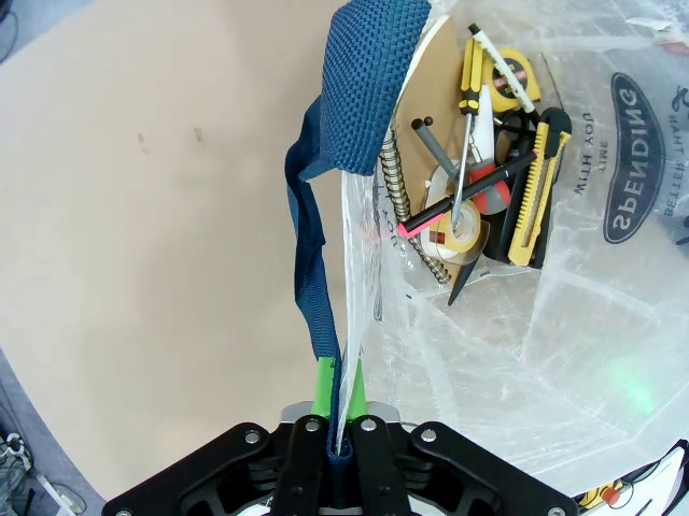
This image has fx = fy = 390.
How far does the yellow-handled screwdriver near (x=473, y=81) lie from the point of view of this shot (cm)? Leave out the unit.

27.9

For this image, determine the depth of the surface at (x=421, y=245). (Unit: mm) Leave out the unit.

321

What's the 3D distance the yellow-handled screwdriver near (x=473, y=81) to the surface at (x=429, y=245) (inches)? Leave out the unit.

5.6

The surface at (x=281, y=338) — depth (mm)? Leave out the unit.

380

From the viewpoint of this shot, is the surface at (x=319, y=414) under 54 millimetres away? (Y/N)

N

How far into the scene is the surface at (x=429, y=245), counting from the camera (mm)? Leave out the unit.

317

